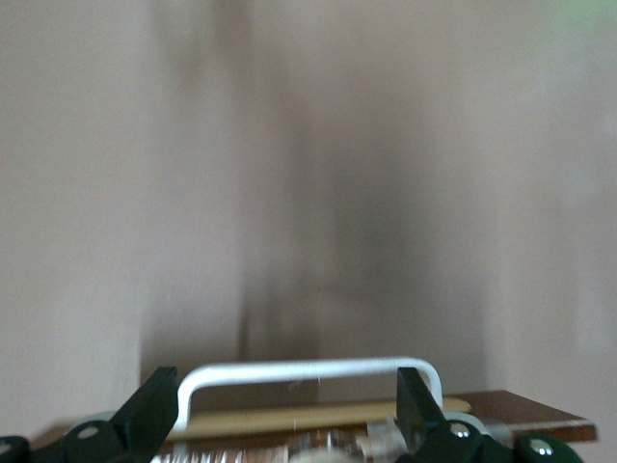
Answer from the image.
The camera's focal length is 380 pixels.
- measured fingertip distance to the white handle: 14.3 cm
